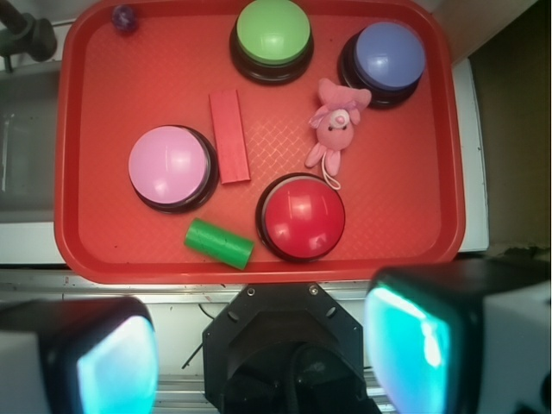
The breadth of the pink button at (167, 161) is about 7cm.
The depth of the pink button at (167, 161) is 26cm.
